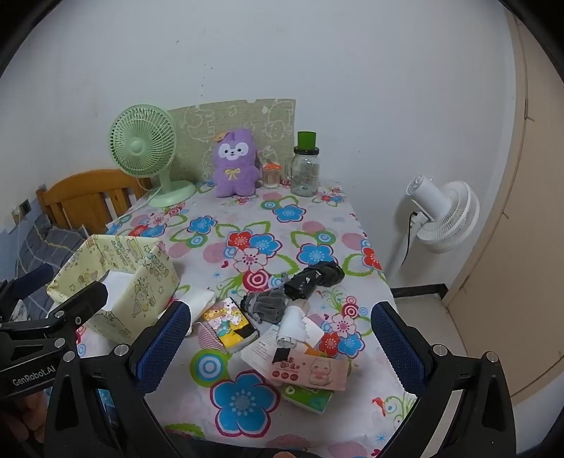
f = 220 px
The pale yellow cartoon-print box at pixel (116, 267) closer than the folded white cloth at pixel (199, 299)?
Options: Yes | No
No
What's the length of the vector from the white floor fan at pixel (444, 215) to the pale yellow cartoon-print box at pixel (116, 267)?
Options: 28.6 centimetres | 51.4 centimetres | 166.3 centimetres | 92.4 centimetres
92.4 centimetres
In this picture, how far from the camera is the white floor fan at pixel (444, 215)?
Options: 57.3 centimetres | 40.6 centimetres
57.3 centimetres
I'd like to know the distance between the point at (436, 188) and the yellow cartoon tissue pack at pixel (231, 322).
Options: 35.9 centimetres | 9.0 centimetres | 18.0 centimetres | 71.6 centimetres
71.6 centimetres
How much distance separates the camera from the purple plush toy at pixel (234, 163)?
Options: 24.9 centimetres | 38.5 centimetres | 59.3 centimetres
59.3 centimetres
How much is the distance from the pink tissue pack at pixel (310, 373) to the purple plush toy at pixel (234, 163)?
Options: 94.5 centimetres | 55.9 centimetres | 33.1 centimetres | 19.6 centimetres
55.9 centimetres
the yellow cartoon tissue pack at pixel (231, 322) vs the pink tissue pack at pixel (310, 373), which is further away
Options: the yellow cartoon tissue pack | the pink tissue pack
the yellow cartoon tissue pack
